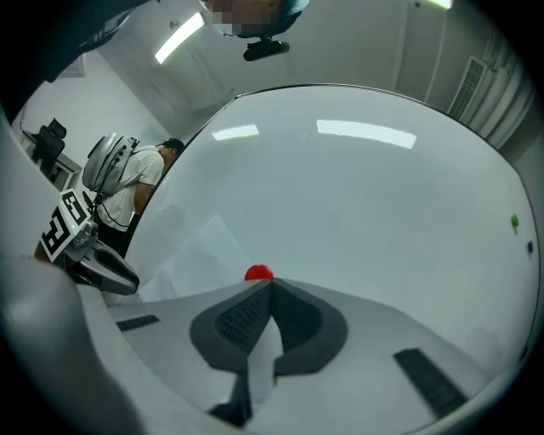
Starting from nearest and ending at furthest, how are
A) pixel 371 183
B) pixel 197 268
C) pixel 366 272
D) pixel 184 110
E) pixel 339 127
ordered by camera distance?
1. pixel 366 272
2. pixel 371 183
3. pixel 197 268
4. pixel 339 127
5. pixel 184 110

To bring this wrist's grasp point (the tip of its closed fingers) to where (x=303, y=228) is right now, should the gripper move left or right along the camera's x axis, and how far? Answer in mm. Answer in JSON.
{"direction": "right", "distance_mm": 39}

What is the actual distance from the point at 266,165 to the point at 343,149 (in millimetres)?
112

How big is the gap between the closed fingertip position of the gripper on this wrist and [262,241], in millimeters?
38

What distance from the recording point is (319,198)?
135mm

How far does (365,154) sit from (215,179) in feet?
0.752

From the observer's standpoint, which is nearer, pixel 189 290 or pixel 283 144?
pixel 189 290

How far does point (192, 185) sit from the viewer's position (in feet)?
0.717

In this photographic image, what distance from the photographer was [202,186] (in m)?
0.206

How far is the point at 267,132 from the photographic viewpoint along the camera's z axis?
0.709ft

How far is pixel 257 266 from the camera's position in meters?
0.116

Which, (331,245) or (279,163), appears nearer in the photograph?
(331,245)

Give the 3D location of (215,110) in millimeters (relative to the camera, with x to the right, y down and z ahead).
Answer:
(-1268, -2364, 2241)

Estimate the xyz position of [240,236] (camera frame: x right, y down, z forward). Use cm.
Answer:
(-3.6, 2.3, 14.4)

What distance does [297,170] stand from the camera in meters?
0.159

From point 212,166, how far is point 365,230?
0.853 ft

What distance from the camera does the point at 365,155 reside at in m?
0.139

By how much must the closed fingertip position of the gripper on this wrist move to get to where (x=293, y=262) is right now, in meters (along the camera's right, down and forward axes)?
(0.027, -0.010, 0.010)

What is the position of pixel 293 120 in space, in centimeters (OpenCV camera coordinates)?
(4.1, -18.6, 21.1)

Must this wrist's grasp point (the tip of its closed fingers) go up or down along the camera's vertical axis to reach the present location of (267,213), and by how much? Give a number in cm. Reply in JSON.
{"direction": "up", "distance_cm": 5.7}

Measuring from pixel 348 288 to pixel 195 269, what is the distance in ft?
0.560

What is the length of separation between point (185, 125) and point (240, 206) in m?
3.867

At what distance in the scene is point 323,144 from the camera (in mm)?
166

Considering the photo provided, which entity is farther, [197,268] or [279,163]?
[279,163]

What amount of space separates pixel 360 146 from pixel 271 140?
140 millimetres

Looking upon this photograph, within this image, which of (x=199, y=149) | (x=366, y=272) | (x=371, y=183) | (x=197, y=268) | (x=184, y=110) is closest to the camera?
(x=366, y=272)

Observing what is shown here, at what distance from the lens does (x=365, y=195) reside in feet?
0.394
